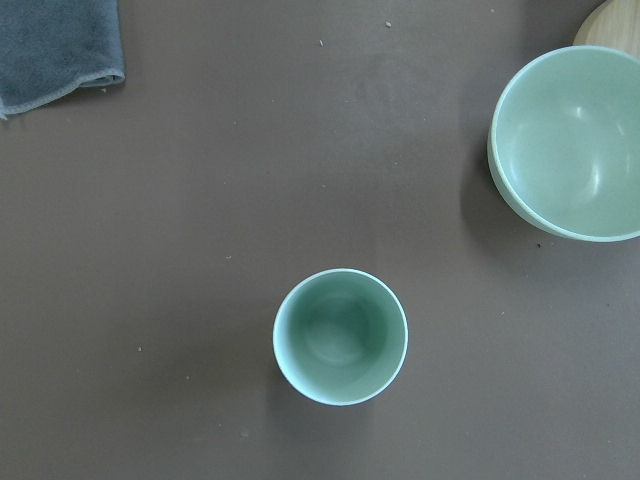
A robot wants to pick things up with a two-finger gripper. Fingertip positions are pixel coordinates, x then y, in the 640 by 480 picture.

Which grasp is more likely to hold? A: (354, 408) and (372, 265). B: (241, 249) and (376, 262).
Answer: A

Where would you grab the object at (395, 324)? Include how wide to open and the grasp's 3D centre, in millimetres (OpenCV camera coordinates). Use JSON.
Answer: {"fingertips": [[269, 349], [408, 315]], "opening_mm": 90, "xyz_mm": [11, 59, 290]}

